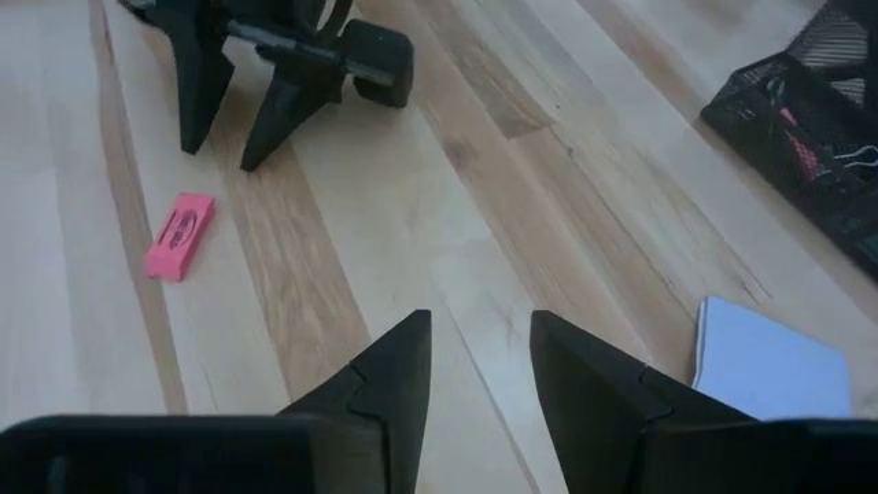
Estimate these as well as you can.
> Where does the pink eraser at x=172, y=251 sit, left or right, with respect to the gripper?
Left.
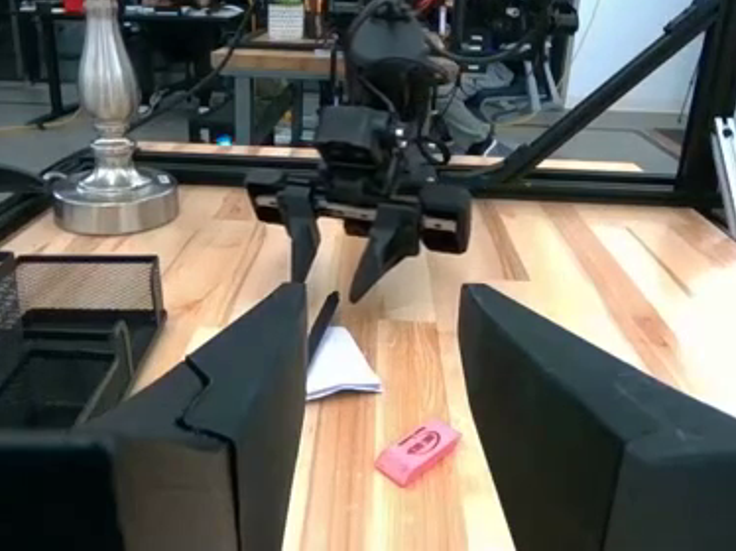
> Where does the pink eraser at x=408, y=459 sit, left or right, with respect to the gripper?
Right.
